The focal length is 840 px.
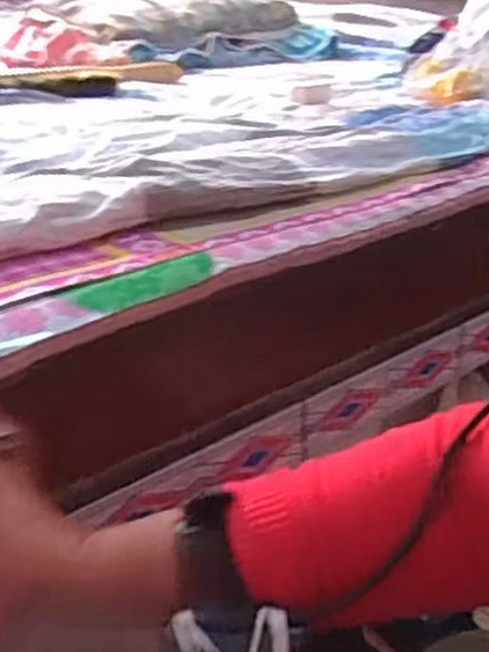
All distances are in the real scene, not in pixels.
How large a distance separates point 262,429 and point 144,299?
0.669 ft

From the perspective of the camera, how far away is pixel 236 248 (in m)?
0.607

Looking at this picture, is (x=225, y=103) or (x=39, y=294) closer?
(x=39, y=294)

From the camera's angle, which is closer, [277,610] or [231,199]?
[277,610]

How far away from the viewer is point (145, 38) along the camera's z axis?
1.421 meters

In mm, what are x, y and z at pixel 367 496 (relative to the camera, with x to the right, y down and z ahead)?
(62, 86, 420)

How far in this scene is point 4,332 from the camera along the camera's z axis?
1.605ft

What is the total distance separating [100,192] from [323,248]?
174 millimetres

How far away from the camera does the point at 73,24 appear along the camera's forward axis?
145.8cm

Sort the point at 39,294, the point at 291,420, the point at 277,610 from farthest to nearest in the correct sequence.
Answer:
the point at 291,420 > the point at 39,294 > the point at 277,610

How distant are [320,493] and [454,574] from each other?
3.05 inches

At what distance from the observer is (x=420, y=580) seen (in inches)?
16.35

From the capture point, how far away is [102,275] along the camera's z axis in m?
0.553

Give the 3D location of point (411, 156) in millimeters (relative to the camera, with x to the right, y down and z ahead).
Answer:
(160, -160, 805)

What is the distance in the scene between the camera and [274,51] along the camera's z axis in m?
1.589

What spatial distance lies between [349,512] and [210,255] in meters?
0.237

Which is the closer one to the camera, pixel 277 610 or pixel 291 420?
pixel 277 610

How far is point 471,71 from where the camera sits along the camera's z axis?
102.6cm

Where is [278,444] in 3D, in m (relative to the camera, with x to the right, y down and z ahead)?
(0.029, 0.100, 0.707)

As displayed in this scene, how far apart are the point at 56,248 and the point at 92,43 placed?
0.924m

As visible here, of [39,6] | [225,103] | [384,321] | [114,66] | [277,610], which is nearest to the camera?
[277,610]

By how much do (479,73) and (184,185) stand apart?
1.807 feet

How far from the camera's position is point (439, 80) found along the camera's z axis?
1.042 metres
